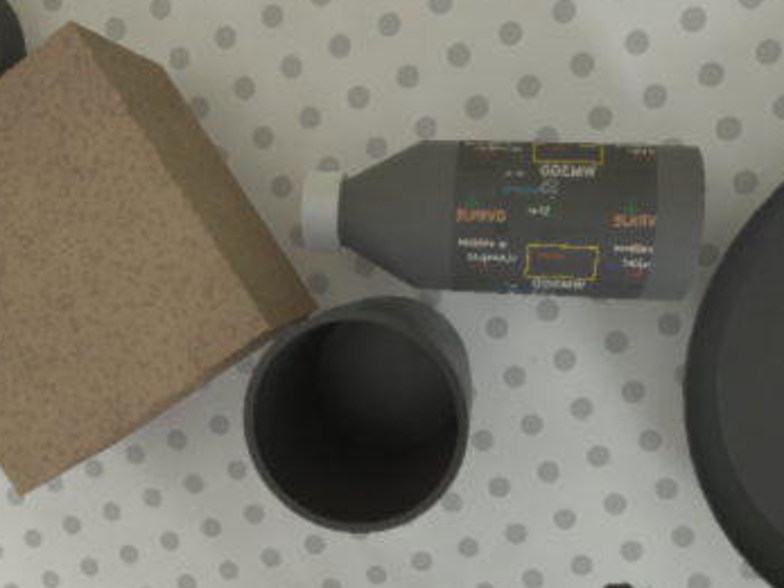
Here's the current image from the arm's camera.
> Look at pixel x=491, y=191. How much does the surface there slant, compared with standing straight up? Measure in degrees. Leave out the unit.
72
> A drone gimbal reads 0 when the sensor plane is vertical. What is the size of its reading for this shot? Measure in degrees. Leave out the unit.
82
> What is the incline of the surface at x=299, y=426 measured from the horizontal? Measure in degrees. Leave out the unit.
88
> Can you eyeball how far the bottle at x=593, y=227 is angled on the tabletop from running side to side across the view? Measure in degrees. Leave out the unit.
2
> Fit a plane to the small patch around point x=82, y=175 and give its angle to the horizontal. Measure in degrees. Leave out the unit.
0
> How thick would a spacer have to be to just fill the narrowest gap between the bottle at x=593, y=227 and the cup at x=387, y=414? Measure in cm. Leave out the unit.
0.5
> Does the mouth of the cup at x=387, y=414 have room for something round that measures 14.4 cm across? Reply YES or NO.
NO
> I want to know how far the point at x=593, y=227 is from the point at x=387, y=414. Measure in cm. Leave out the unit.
11.9
